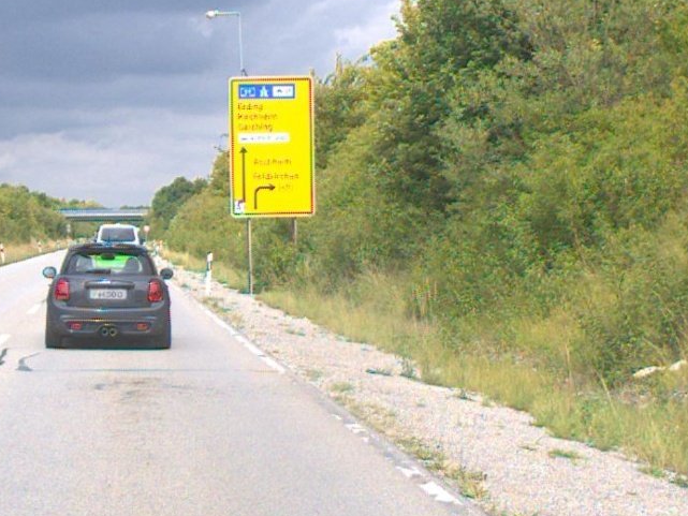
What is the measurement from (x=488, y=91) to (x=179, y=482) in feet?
59.6

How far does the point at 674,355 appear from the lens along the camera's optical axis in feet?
64.1

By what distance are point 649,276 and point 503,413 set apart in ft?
19.4

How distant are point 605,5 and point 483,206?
4117 millimetres

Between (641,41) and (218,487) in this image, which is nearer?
(218,487)

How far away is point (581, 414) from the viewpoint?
644 inches

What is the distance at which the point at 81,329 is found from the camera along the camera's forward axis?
22.4 m

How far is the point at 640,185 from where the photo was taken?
980 inches

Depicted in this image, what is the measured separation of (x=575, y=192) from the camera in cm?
2631

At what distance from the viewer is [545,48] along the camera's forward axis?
2924 cm

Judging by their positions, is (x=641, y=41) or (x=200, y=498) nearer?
(x=200, y=498)

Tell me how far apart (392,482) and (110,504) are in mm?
2067

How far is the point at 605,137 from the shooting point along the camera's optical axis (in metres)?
26.9

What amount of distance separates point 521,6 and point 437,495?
64.7ft

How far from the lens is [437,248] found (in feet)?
99.4

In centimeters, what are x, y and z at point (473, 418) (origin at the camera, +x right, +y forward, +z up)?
(117, 1607, -140)

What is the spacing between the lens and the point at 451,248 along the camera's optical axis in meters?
29.8

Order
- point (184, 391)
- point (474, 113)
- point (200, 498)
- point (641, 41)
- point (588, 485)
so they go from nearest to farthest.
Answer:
1. point (200, 498)
2. point (588, 485)
3. point (184, 391)
4. point (641, 41)
5. point (474, 113)

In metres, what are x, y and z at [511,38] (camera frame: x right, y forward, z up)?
(2.89, 30.64, 3.65)

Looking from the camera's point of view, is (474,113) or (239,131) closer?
(474,113)

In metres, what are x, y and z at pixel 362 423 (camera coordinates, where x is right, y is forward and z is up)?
(0.14, 14.44, -1.30)

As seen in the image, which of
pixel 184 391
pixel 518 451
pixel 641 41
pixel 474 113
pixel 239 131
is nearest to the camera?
pixel 518 451

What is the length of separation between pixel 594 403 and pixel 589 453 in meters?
2.84
